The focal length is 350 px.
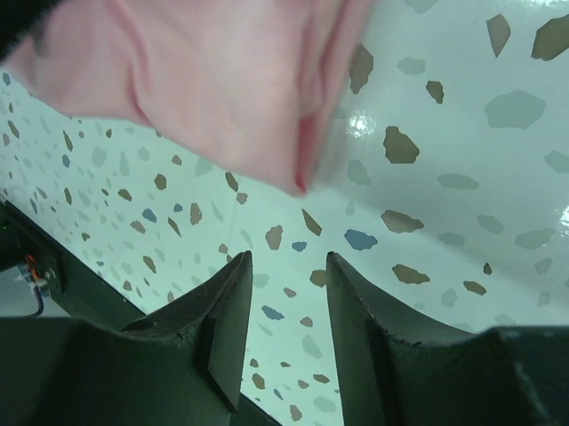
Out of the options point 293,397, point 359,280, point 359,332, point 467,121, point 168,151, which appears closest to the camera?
point 359,332

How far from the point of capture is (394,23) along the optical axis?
144mm

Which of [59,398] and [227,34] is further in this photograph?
[227,34]

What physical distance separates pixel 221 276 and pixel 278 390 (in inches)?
8.78

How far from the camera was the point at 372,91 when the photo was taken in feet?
0.523

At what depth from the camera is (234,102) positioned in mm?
165

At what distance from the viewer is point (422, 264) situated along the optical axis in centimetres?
18.0

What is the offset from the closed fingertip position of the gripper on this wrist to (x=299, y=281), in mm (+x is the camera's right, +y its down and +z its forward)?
(6, 24, 82)

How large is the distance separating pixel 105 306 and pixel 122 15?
0.348m

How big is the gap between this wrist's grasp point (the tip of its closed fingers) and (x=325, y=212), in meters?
0.058

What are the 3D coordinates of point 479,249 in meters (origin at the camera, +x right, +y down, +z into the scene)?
(0.087, 0.015, 0.161)

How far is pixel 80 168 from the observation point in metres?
0.330

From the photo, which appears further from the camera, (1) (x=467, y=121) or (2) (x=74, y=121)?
(2) (x=74, y=121)

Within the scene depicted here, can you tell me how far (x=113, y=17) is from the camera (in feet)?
0.604

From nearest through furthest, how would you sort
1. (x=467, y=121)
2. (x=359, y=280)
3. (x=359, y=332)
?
(x=359, y=332)
(x=359, y=280)
(x=467, y=121)

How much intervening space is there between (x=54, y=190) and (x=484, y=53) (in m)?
0.416

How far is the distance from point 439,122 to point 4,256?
542mm

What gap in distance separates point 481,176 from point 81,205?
36.6 centimetres

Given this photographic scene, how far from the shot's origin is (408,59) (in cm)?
14.6

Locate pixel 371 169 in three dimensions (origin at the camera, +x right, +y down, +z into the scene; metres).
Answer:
(0.040, -0.025, 0.174)

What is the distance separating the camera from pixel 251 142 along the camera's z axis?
0.168 m

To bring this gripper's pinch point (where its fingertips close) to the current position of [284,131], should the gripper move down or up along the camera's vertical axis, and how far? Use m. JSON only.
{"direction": "up", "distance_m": 0.057}

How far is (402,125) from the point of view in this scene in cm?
15.8

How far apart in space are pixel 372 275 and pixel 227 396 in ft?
0.411

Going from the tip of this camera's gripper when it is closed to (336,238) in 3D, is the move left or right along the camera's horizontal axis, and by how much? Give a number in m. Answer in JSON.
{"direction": "right", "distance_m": 0.027}

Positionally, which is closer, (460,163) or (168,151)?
(460,163)

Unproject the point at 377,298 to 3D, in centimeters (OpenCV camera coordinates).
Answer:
(2.3, 2.1, 9.3)
